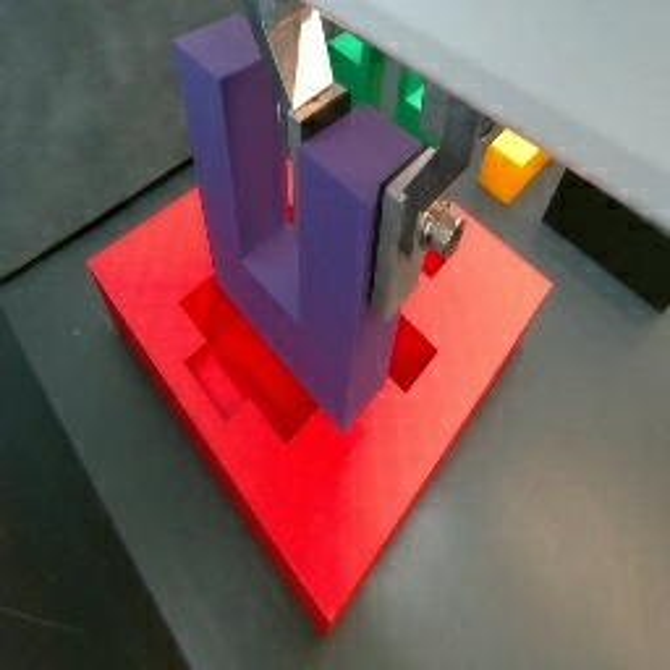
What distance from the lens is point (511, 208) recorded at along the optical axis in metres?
0.408

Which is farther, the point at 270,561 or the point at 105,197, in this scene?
the point at 105,197

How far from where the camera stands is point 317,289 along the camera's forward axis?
15.1 cm

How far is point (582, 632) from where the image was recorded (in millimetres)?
239

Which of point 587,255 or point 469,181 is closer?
point 587,255

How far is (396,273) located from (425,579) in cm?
17.9

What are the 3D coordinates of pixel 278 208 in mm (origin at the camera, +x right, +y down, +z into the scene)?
(-23, -46, 193)

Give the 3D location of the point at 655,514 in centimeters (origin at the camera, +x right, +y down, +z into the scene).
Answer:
(22.1, 8.9, 27.4)

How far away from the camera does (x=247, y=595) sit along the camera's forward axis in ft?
0.778

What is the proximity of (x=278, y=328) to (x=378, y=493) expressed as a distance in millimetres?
84

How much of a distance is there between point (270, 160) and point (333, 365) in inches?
2.81

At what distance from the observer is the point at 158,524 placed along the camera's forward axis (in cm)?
25.2

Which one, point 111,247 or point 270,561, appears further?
point 111,247

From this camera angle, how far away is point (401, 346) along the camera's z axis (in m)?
0.287

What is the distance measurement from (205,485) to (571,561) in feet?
0.775

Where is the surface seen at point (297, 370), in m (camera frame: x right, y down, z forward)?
(-0.014, 0.011, 0.194)

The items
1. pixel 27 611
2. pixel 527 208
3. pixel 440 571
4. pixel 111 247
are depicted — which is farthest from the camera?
pixel 527 208

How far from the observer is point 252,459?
21.9cm

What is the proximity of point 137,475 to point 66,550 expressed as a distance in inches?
2.68

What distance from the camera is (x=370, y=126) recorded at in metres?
0.130

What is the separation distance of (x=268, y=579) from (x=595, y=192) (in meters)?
0.358

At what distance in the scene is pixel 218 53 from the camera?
5.89 inches

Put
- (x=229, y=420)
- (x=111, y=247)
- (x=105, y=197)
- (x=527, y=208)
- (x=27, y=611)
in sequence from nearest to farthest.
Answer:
(x=27, y=611), (x=229, y=420), (x=111, y=247), (x=105, y=197), (x=527, y=208)
